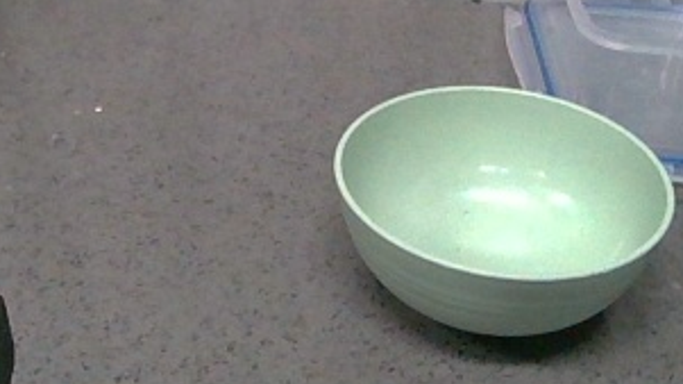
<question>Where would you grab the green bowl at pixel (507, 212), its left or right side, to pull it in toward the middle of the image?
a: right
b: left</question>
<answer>b: left</answer>
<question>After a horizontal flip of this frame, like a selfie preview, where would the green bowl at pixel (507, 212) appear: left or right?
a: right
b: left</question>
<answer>b: left</answer>
